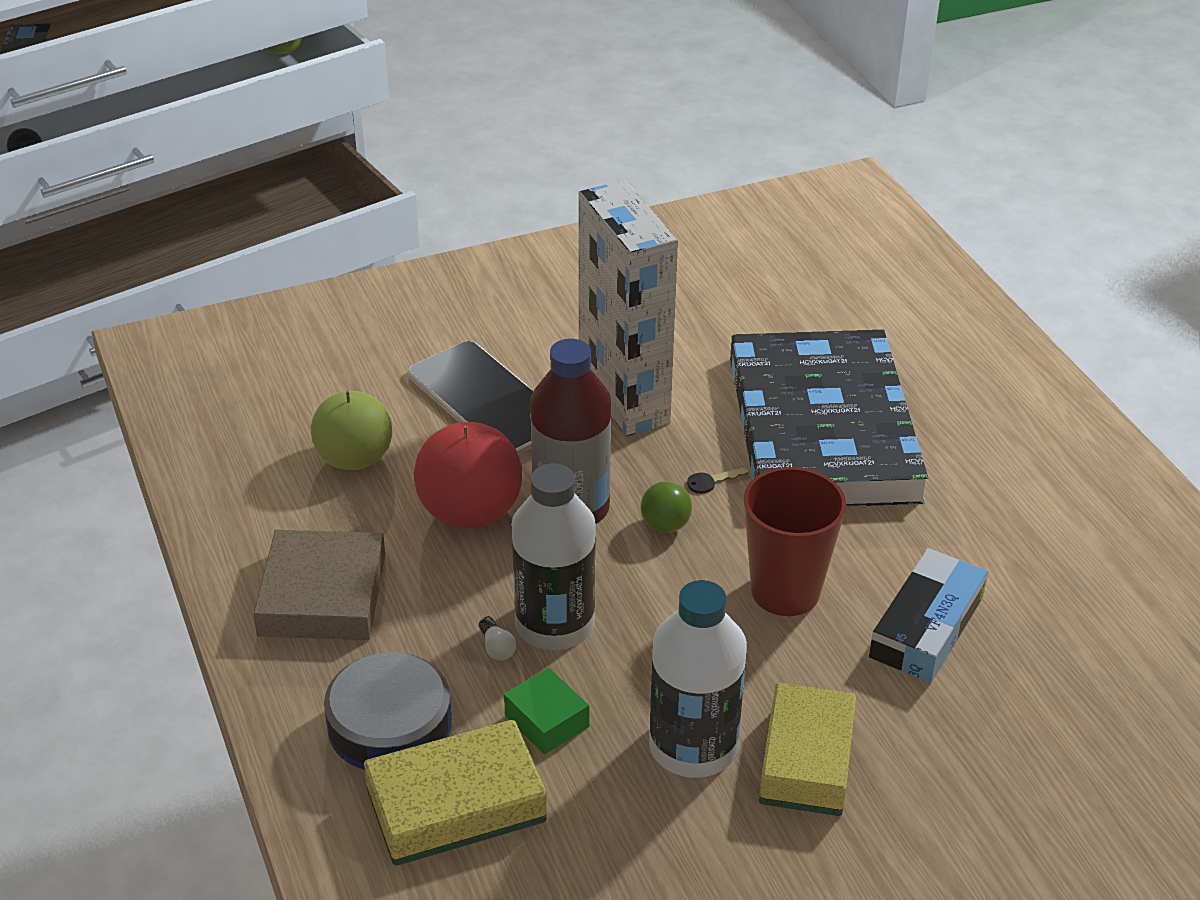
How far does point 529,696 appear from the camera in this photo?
4.118 feet

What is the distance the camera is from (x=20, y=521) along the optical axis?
7.687ft

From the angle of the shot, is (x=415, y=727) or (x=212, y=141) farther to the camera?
(x=212, y=141)

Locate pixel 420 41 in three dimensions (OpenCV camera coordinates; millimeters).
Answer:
(-324, -738, 3305)

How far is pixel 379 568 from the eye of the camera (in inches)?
53.60

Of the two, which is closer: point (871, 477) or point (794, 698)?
point (794, 698)

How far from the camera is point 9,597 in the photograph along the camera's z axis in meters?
2.240

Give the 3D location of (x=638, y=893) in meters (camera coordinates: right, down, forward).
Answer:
(0.024, 0.281, 1.161)

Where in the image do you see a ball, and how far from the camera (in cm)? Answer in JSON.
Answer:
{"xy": [666, 507], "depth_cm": 138.5}

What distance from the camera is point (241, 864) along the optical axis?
1.944 m

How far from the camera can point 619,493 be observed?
1446 mm

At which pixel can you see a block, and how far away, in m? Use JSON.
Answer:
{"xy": [546, 710], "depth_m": 1.246}

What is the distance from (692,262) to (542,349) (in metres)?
0.189

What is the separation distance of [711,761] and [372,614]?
27.9 cm

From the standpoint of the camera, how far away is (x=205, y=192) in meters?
2.700

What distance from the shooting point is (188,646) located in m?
2.181

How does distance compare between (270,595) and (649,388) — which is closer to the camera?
(270,595)

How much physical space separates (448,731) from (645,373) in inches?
14.17

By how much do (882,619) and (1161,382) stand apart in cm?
141.7
